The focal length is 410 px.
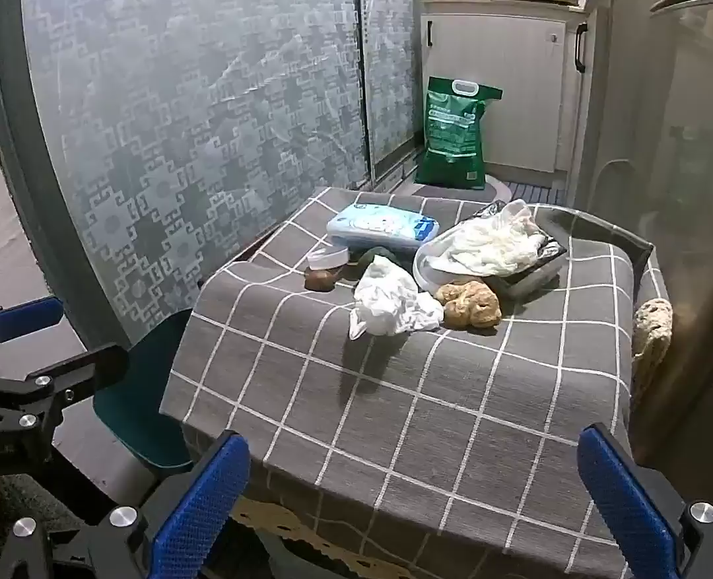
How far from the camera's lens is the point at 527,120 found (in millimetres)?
1305

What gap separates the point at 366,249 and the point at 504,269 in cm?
10.4

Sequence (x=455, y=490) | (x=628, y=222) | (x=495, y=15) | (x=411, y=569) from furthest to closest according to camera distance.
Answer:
1. (x=495, y=15)
2. (x=628, y=222)
3. (x=411, y=569)
4. (x=455, y=490)

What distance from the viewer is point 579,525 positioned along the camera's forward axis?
14.0cm

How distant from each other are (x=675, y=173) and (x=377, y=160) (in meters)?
1.147

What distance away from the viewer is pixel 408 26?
1299 millimetres

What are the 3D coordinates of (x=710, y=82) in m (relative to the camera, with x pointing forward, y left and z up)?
(0.161, -0.221, 0.142)

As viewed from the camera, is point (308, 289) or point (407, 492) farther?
point (308, 289)

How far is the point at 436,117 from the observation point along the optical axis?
4.495 feet

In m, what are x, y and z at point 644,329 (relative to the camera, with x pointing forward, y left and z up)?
(0.207, -0.180, -0.023)

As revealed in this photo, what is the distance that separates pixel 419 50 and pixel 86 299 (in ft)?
4.958

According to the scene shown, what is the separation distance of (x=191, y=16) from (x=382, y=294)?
636mm

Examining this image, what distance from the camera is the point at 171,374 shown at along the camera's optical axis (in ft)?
0.809

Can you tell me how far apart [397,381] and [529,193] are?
139.9 cm

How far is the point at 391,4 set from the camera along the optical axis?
1.144 m

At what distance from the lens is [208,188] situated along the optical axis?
0.691m

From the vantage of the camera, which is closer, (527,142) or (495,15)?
(495,15)

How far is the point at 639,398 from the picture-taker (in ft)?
0.735

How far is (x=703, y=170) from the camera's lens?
181mm

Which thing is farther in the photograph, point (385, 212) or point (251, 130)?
point (251, 130)

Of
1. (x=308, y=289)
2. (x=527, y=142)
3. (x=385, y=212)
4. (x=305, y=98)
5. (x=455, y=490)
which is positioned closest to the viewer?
(x=455, y=490)

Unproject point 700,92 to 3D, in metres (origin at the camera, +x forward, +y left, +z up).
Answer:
(0.177, -0.228, 0.144)

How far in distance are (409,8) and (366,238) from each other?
1436mm
